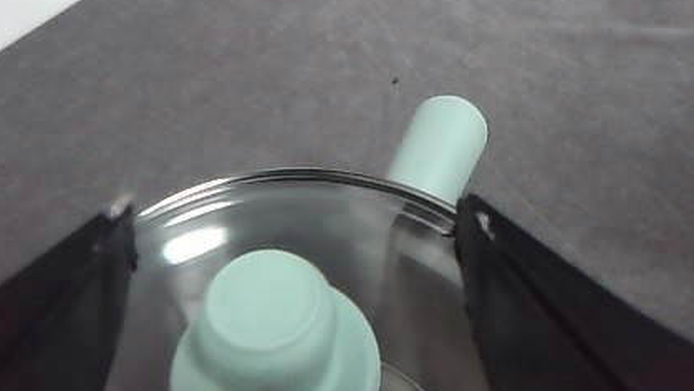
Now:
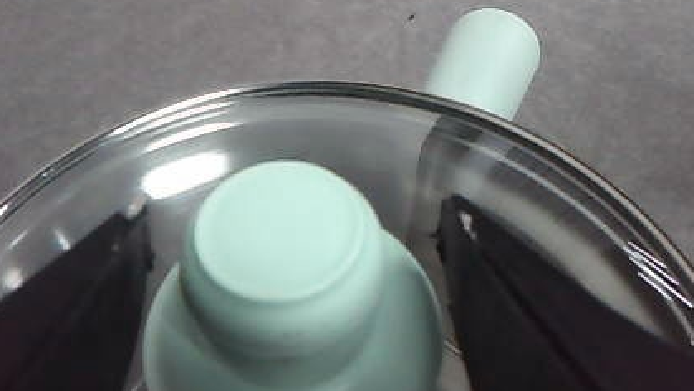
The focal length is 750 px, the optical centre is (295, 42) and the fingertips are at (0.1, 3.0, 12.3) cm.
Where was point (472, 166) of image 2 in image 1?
[420, 236]
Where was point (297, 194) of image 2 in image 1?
[274, 276]
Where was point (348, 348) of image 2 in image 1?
[309, 381]
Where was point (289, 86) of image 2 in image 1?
[282, 172]
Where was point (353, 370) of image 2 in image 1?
out of view
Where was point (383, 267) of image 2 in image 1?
[340, 324]
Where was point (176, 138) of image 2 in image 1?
[189, 215]
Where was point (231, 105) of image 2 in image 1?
[236, 188]
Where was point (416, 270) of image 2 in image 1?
[366, 325]
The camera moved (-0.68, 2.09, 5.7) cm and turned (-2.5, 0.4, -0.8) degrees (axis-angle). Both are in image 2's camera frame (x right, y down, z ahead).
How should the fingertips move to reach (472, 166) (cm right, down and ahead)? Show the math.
Match in image 1: (420, 236)
Lens distortion: small
Corrected for the turn = (420, 236) rotated by (2.5, -0.4, 0.8) degrees = (411, 203)
Disparity in x = 411 − 472 = -61 px
Pixels from centre = 411 − 295 = 116 px
Depth = (focal length × move right − pixels from centre × move ahead) ÷ disparity = (750 × (-0.68) − 116 × 5.7) ÷ (-61) = (-510 − 661.2) ÷ (-61) = -1171.2 ÷ (-61) = 19.2 cm
Right of the camera = (x − centre x) × depth ÷ focal length = (472 − 295) × 19.2 ÷ 750 = 4.5 cm
Down from the camera = (y − centre y) × depth ÷ focal length = (166 − 42) × 19.2 ÷ 750 = 3.2 cm
Offset = (right, down, depth) − fingertips = (4.5, 3.2, 19.2) − (0.1, 3.0, 12.3) = (4.4, 0.2, 6.9) cm
Between the fingers? no
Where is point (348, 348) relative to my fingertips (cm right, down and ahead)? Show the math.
Match in image 1: (309, 381)
Lens distortion: small
Corrected for the turn = (309, 381) rotated by (2.5, -0.4, 0.8) degrees = (299, 342)
Disparity in x = 299 − 348 = -49 px
Pixels from centre = 299 − 295 = 4 px
Depth = (focal length × move right − pixels from centre × move ahead) ÷ disparity = (750 × (-0.68) − 4 × 5.7) ÷ (-49) = (-510 − 22.8) ÷ (-49) = -532.8 ÷ (-49) = 10.9 cm
Right of the camera = (x − centre x) × depth ÷ focal length = (348 − 295) × 10.9 ÷ 750 = 0.8 cm
Down from the camera = (y − centre y) × depth ÷ focal length = (348 − 42) × 10.9 ÷ 750 = 4.4 cm
Offset = (right, down, depth) − fingertips = (0.8, 4.4, 10.9) − (0.1, 3.0, 12.3) = (0.7, 1.4, -1.4) cm
Between the fingers? yes
